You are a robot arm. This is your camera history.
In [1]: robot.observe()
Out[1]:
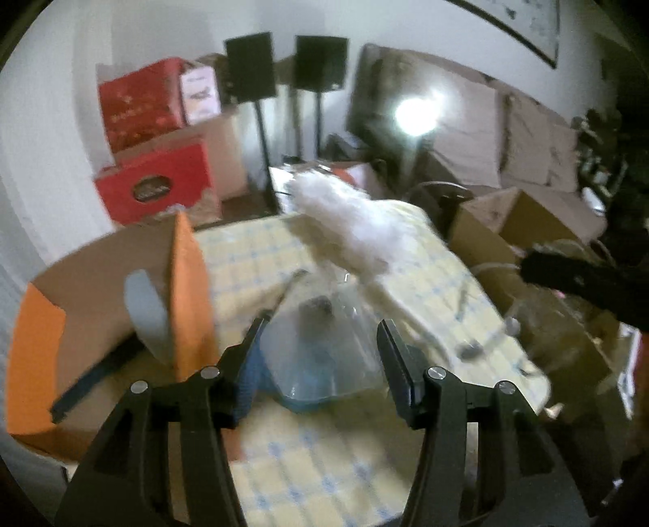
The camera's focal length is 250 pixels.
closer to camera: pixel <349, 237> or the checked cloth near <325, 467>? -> The checked cloth near <325, 467>.
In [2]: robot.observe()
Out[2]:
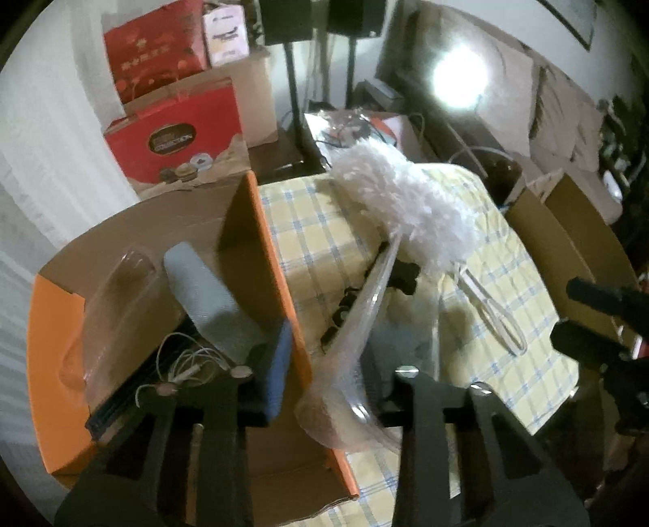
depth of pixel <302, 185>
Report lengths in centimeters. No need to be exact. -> 30cm.
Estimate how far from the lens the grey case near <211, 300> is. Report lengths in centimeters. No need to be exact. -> 19cm.
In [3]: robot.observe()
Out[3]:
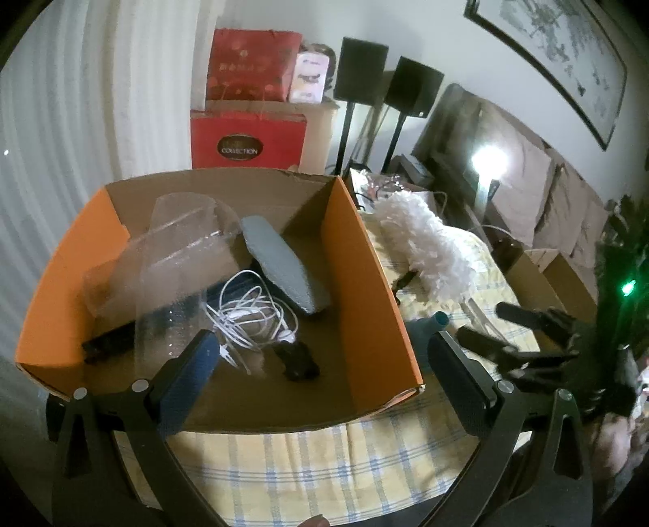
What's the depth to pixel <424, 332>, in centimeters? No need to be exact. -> 21cm.
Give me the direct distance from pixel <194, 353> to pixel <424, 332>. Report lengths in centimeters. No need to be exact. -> 19cm.
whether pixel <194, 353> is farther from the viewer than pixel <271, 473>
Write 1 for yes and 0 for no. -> 0
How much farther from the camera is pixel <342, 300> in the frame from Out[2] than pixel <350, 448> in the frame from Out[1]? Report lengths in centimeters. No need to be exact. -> 7cm.
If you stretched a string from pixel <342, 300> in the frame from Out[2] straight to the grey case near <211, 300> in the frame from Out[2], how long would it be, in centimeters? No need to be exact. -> 12cm.
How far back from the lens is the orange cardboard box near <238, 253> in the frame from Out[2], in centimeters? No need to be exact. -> 25cm.
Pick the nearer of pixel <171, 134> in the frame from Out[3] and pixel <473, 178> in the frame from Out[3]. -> Pixel <171, 134> in the frame from Out[3].
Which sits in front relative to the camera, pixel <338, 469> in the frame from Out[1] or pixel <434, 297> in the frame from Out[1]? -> Pixel <338, 469> in the frame from Out[1].
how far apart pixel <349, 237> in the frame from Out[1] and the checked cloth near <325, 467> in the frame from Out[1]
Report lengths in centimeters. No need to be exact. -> 22cm.
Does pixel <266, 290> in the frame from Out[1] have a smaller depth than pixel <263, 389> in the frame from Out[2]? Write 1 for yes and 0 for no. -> 0
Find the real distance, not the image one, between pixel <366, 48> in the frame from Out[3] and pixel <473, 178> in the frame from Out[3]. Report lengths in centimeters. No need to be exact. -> 52cm.
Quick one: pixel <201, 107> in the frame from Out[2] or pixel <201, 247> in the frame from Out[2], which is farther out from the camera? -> Pixel <201, 107> in the frame from Out[2].
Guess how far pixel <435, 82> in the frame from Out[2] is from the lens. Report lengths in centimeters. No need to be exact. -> 53cm.
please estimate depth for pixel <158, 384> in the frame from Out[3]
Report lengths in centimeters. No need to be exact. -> 6cm.
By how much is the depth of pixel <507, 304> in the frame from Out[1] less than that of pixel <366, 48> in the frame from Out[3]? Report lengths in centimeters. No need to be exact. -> 26cm.
